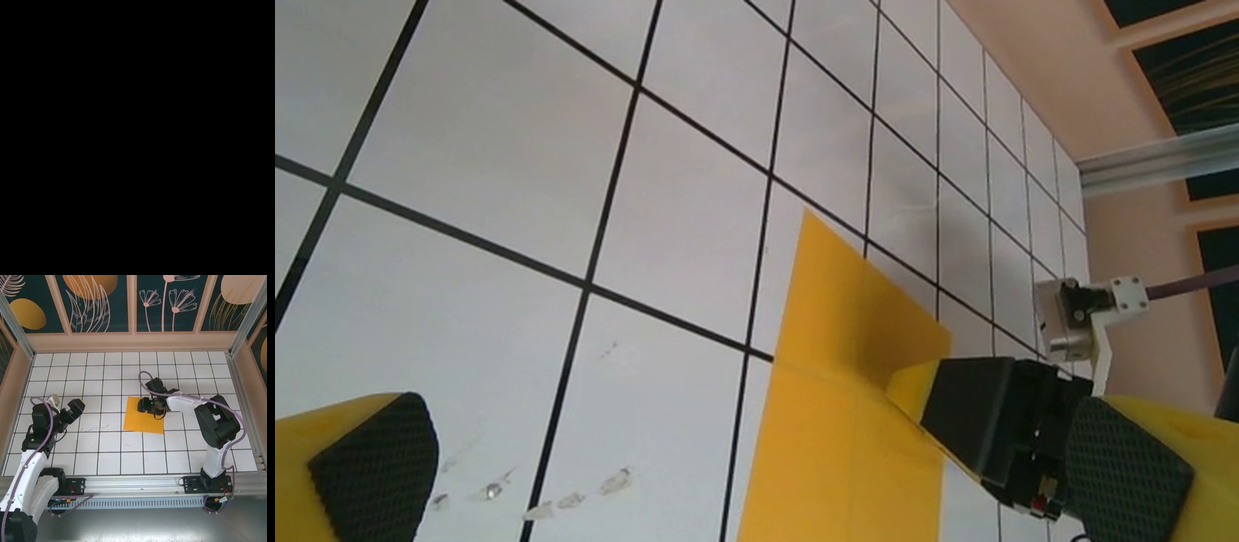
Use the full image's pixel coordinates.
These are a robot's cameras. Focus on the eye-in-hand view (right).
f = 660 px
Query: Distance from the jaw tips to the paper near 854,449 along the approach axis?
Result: About 0.20 m.
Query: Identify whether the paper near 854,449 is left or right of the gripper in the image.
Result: Hmm, right.
